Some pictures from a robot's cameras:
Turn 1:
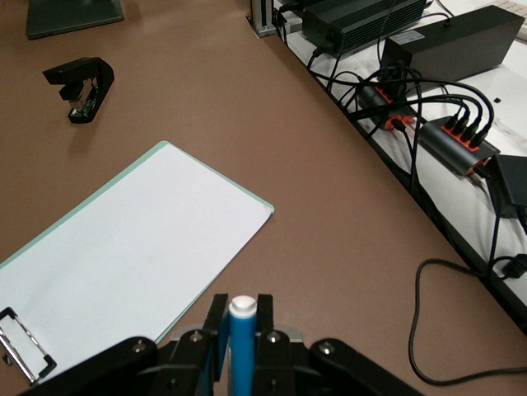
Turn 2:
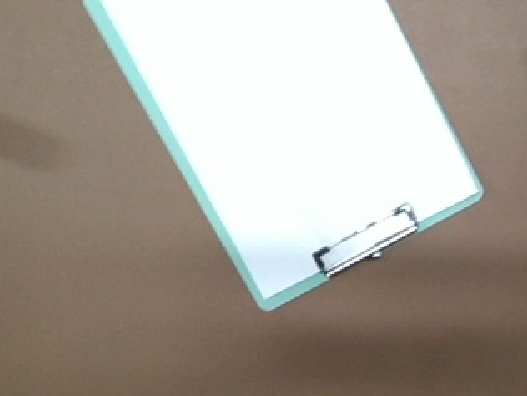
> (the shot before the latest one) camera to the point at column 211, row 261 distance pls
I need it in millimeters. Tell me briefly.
It's 375 mm away.
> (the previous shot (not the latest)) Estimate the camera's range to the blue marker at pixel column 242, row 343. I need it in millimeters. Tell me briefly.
It's roughly 148 mm from the lens.
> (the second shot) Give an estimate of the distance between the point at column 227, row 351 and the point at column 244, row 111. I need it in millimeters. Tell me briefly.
About 214 mm apart.
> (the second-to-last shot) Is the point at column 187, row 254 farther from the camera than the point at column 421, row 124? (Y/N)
N
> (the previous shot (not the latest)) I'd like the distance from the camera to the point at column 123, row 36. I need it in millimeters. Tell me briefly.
I'd say 704 mm.
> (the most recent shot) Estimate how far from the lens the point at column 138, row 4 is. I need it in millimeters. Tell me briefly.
Around 569 mm.
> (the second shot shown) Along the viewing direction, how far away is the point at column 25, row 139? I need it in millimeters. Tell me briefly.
The depth is 599 mm.
